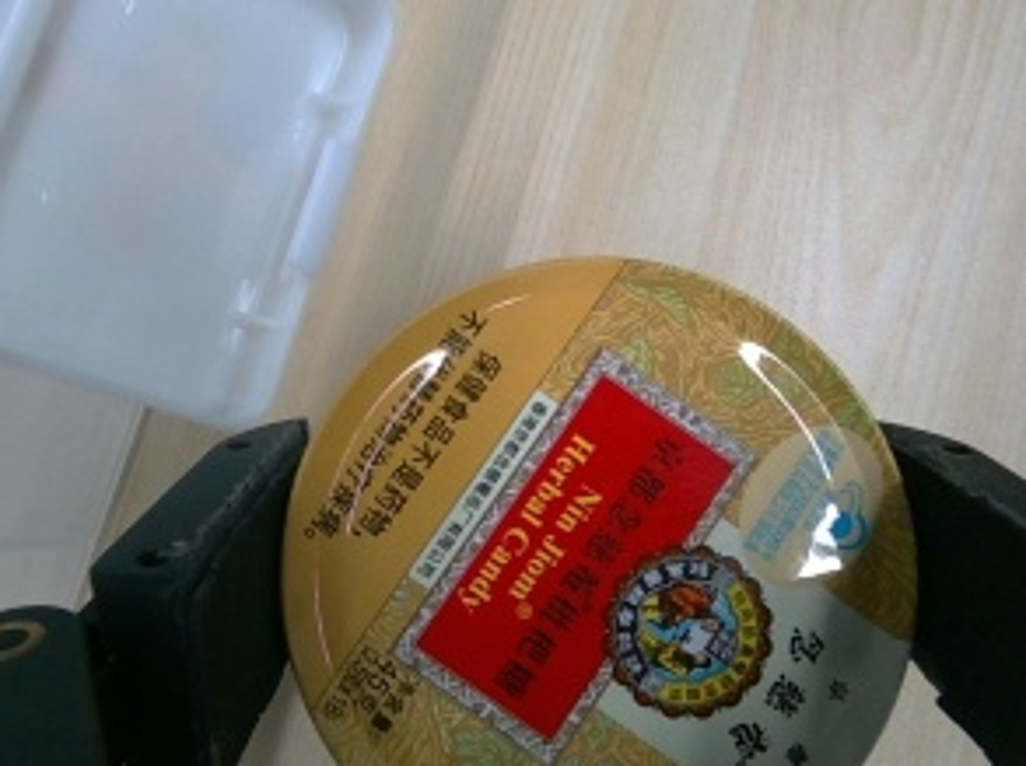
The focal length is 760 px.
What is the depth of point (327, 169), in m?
0.111
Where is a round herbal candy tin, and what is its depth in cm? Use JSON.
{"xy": [604, 543], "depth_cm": 7.9}
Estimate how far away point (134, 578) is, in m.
0.065
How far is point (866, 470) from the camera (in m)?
0.081
